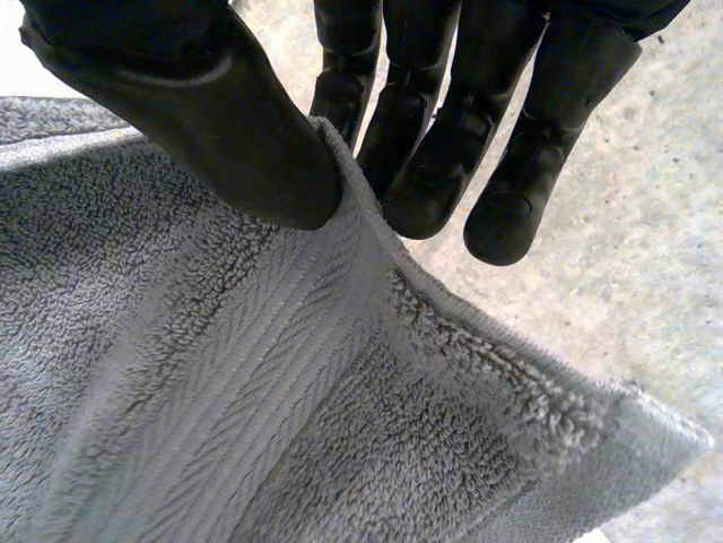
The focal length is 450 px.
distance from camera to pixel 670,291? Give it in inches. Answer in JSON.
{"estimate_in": 18.7}
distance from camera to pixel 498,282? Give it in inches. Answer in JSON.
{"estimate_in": 22.8}
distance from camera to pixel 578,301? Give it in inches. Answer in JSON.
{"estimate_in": 20.7}
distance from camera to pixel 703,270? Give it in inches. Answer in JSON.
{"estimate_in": 18.1}
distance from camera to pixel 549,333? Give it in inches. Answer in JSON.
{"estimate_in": 21.5}
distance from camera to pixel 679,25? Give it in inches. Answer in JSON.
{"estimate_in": 18.2}
